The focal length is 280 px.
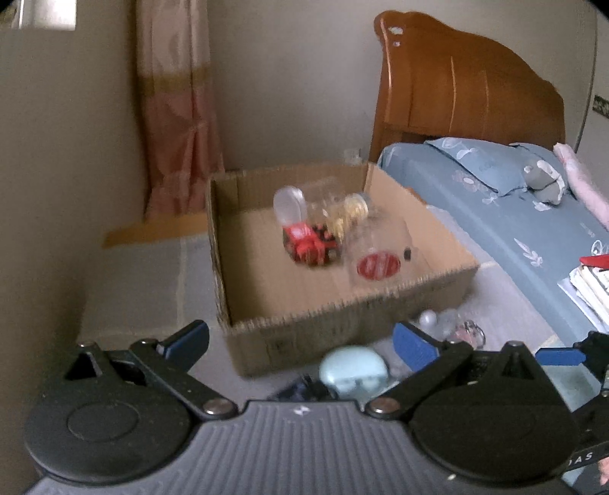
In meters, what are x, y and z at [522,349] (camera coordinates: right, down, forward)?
(0.079, 0.033, 0.074)

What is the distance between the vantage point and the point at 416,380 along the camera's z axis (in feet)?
0.228

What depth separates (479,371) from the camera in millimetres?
77

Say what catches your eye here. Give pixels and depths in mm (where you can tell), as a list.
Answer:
- cardboard box [342,324]: 214 mm
- white-capped clear jar [291,206]
- red toy train [308,244]: 298 mm
- red lid [377,263]: 260 mm

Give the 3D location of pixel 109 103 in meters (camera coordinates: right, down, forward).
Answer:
(-0.428, -0.340, 0.455)

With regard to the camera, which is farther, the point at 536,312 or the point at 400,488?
the point at 536,312

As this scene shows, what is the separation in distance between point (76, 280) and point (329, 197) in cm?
39.1

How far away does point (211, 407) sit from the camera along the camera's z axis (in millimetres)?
58

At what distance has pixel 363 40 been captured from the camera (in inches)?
35.97

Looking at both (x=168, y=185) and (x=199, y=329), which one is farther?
(x=168, y=185)

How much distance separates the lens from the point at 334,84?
1.033 meters

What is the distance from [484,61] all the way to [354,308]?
1533 mm

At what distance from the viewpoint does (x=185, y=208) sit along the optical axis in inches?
30.36

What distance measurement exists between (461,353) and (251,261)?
0.852 feet

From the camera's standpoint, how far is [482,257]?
369 mm

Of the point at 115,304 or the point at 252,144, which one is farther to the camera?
the point at 252,144

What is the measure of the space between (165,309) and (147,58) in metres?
0.688

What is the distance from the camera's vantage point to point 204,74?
25.80 inches
